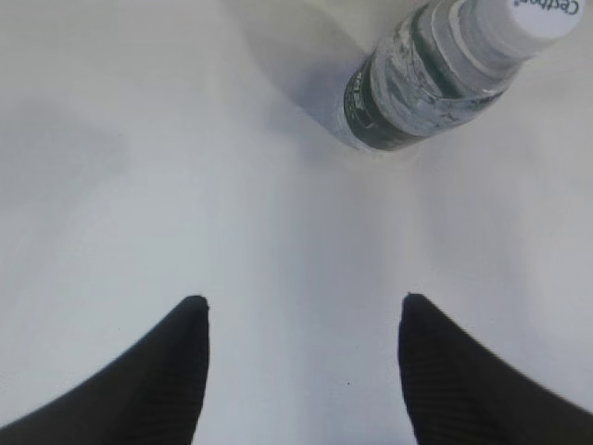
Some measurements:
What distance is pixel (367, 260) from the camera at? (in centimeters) 31.5
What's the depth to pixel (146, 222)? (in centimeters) 28.9
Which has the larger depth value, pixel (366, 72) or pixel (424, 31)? pixel (366, 72)
